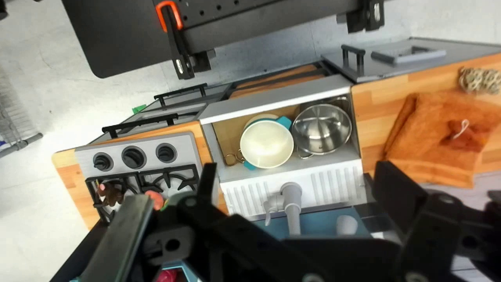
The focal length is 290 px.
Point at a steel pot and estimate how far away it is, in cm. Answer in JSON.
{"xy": [322, 129], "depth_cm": 65.9}
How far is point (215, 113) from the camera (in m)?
0.670
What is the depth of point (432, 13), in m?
1.014
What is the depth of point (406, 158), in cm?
57.7
